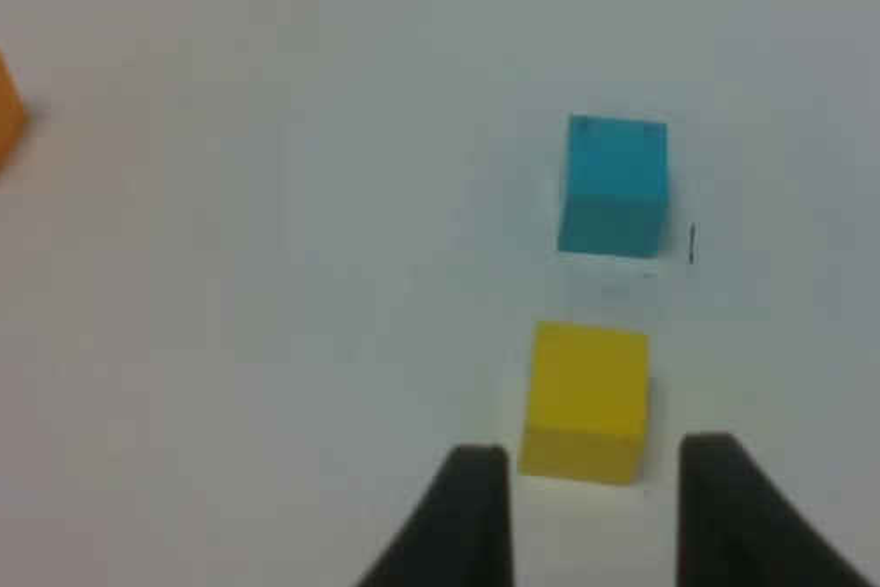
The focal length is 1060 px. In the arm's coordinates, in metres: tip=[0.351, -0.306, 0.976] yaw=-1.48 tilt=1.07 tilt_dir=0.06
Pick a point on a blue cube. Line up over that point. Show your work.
Blue cube: pixel (614, 182)
Where the gripper would land: below the picture
Gap right in the picture ~ 0.034 m
Gap up in the picture ~ 0.222 m
Picture right, in the arm's axes = (cos(yaw), sin(yaw)) = (cos(-1.48), sin(-1.48)) = (0.091, -0.996)
Picture up, in the arm's axes = (-sin(yaw), cos(yaw)) = (0.996, 0.091)
Move = gap right * picture right + gap up * picture up = 0.034 * (0.091, -0.996) + 0.222 * (0.996, 0.091) = (0.224, -0.014) m
Goal = tip + move = (0.351, -0.306) + (0.224, -0.014) = (0.575, -0.320) m
Length of the move = sqrt(0.224**2 + (-0.014)**2) = 0.224 m
Lined up before the move (within 0.02 m)? 0.224 >= 0.02, so no
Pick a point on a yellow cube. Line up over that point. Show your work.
Yellow cube: pixel (586, 397)
Where the gripper would land: below the picture
Gap right in the picture ~ 0.020 m
Gap up in the picture ~ 0.129 m
Picture right, in the arm's axes = (cos(yaw), sin(yaw)) = (cos(-1.48), sin(-1.48)) = (0.091, -0.996)
Picture up, in the arm's axes = (-sin(yaw), cos(yaw)) = (0.996, 0.091)
Move = gap right * picture right + gap up * picture up = 0.020 * (0.091, -0.996) + 0.129 * (0.996, 0.091) = (0.130, -0.008) m
Goal = tip + move = (0.351, -0.306) + (0.130, -0.008) = (0.481, -0.314) m
Length of the move = sqrt(0.130**2 + (-0.008)**2) = 0.130 m
Lined up before the move (within 0.02 m)? 0.130 >= 0.02, so no
